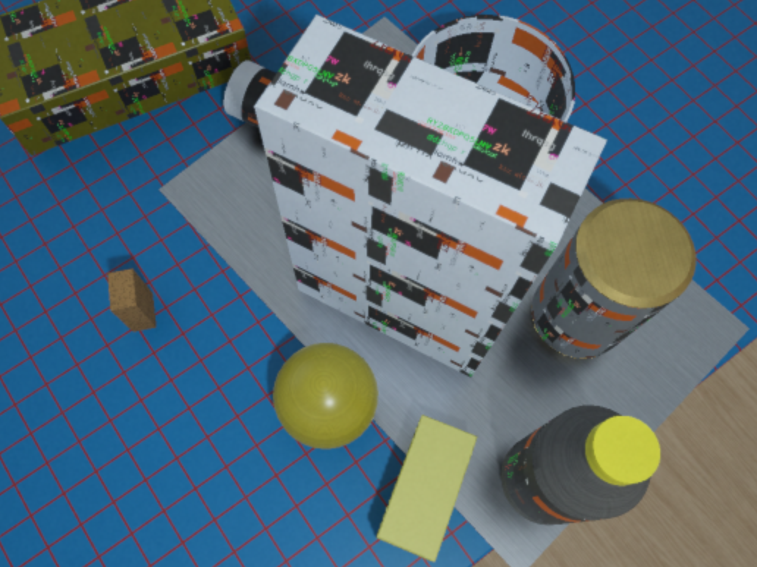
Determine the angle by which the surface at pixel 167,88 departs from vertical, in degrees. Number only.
0
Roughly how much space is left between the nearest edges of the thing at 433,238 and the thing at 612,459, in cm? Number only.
5
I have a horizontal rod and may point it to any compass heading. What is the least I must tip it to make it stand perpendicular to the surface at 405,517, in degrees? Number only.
90
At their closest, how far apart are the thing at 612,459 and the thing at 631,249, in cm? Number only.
6
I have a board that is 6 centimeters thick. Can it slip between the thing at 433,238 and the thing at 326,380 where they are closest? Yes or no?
No.
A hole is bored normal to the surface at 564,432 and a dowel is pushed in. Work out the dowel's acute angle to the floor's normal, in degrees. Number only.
63
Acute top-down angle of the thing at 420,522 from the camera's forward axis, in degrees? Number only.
18
